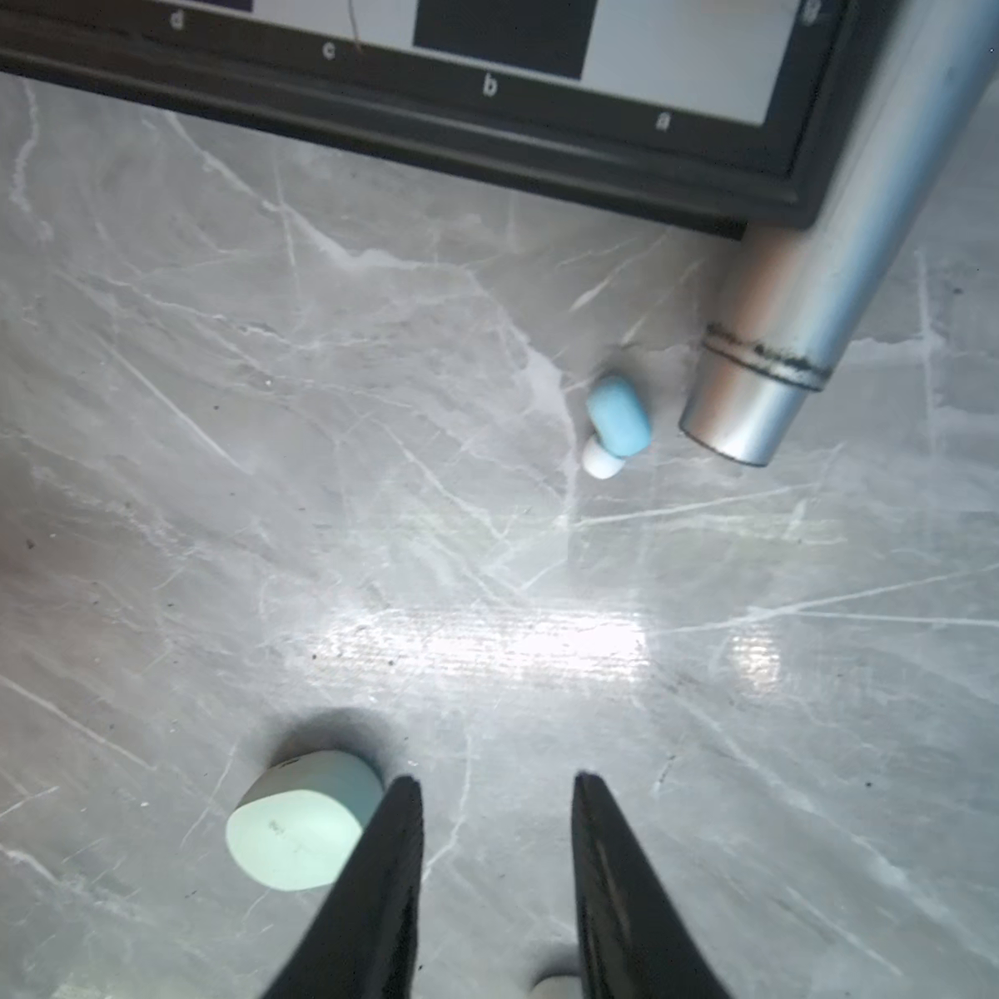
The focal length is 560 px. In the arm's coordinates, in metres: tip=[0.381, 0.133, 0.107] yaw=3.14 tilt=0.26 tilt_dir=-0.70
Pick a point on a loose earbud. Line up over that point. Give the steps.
Loose earbud: pixel (615, 424)
Where the gripper would land: (548, 559)
Error right in the image ≈ 0.018 m
Error up in the image ≈ 0.045 m
Image right, in the arm's axes = (cos(yaw), sin(yaw)) = (cos(3.14), sin(3.14)) = (-1.000, 0.002)
Image up, in the arm's axes = (-sin(yaw), cos(yaw)) = (-0.002, -1.000)
Move = error right × image right + error up × image up = 0.018 × (-1.000, 0.002) + 0.045 × (-0.002, -1.000) = (-0.018, -0.045) m
New position = tip + move = (0.381, 0.133) + (-0.018, -0.045) = (0.363, 0.088) m
Length of the move = √((-0.018)² + (-0.045)²) = 0.048 m
Lined up before the move (within 0.02 m)? 0.048 ≥ 0.02, so no
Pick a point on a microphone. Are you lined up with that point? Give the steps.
Microphone: pixel (796, 330)
Where the gripper would land: (548, 559)
Error right in the image ≈ 0.056 m
Error up in the image ≈ 0.069 m
Image right, in the arm's axes = (cos(yaw), sin(yaw)) = (cos(3.14), sin(3.14)) = (-1.000, 0.002)
Image up, in the arm's axes = (-sin(yaw), cos(yaw)) = (-0.002, -1.000)
Move = error right × image right + error up × image up = 0.056 × (-1.000, 0.002) + 0.069 × (-0.002, -1.000) = (-0.056, -0.069) m
New position = tip + move = (0.381, 0.133) + (-0.056, -0.069) = (0.325, 0.064) m
Length of the move = √((-0.056)² + (-0.069)²) = 0.089 m
Lined up (within 0.02 m)? 0.089 ≥ 0.02, so no
